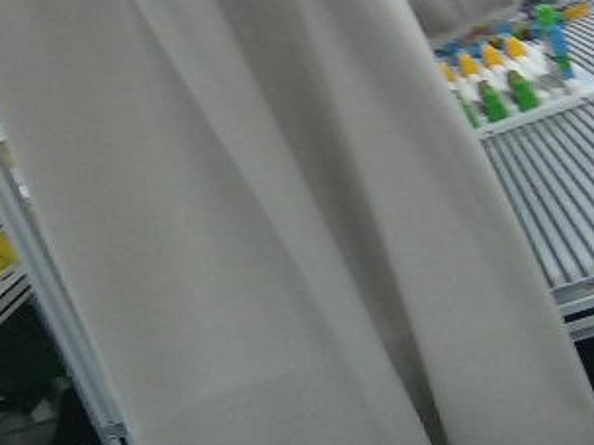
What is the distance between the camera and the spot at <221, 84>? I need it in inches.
I'd estimate 37.4 in.
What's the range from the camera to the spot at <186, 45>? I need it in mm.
The camera is 937 mm from the spot at <186, 45>.
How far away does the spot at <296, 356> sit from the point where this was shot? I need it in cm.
Looks like 112.3 cm.
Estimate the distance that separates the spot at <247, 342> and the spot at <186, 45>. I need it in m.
I get 0.388 m.
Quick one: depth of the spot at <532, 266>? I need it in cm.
97.5 cm from the camera.
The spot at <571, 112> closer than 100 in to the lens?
yes
